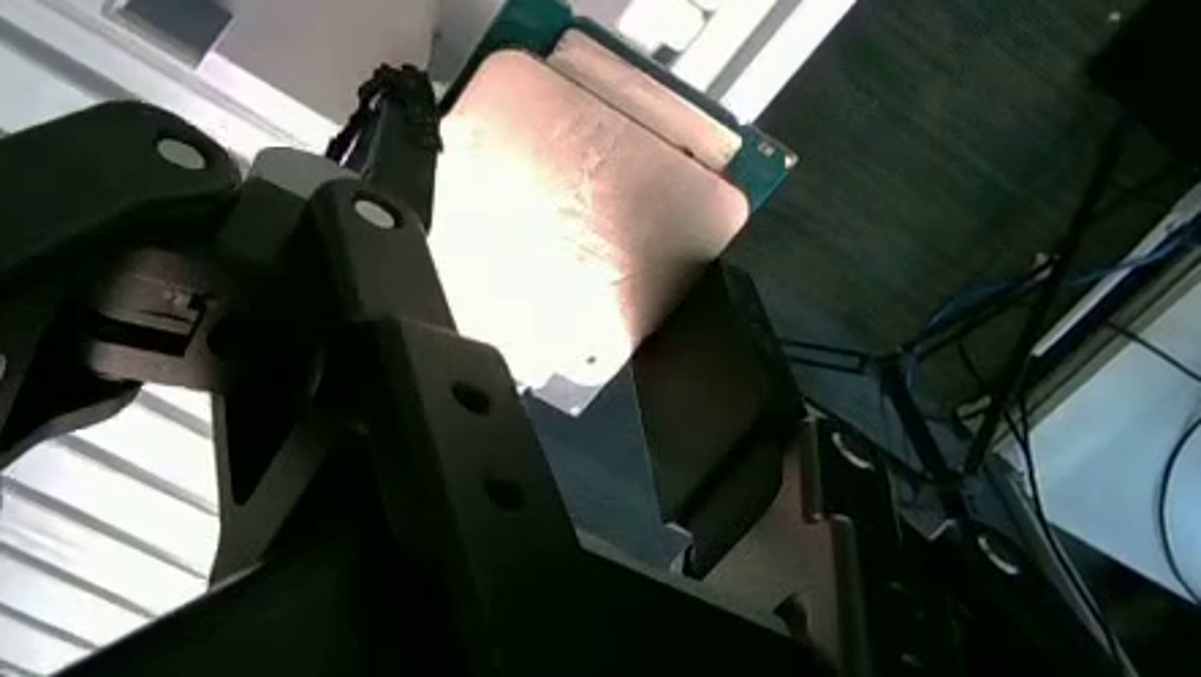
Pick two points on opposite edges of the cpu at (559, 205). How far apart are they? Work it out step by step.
Actual size ≈ 4.2 cm
Opposite edges: (440, 126), (682, 287)
Size in pixels = sqrt((682 - 440)^2 + (287 - 126)^2) = 291 px
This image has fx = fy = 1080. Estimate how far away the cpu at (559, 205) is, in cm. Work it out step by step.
Depth = focal length * actual size / size in pixels = 1080 * 4.2 / 291 = 15.6 cm
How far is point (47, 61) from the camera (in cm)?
37.6
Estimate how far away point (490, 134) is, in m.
0.142
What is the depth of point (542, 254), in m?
0.152
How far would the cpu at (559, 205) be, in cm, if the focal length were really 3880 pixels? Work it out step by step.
Depth = focal length * actual size / size in pixels = 3880 * 4.2 / 291 = 56.0 cm
